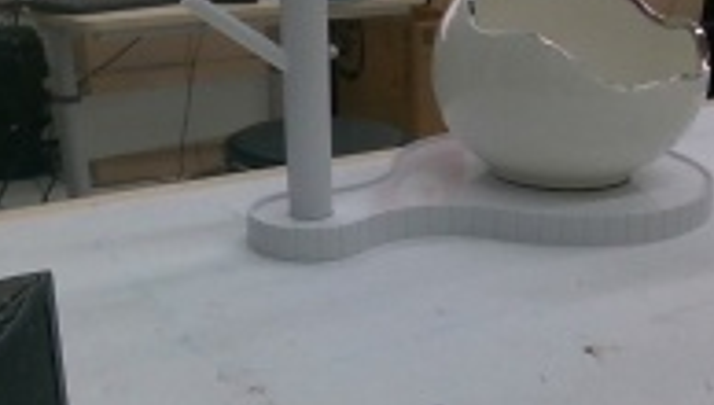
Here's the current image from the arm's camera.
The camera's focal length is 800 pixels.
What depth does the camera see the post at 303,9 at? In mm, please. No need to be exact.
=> 335 mm
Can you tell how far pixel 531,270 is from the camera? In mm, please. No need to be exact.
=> 341 mm
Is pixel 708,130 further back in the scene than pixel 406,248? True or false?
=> True
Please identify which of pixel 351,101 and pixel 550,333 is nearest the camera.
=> Pixel 550,333
